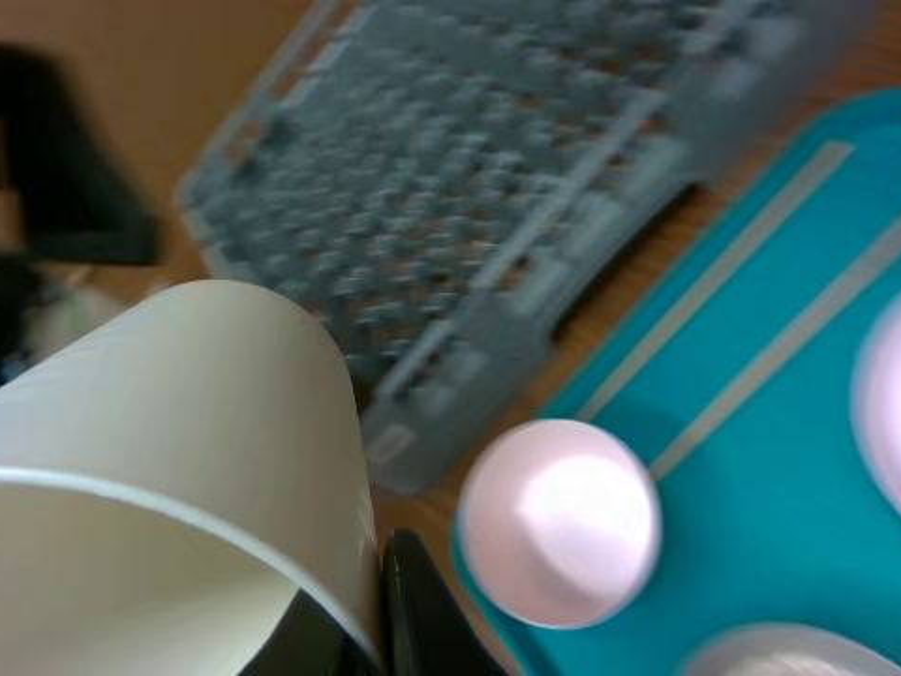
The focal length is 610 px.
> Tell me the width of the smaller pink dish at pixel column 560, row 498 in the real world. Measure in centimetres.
Something like 12.0 cm.
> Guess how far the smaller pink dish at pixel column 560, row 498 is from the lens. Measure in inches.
15.4 in from the camera.
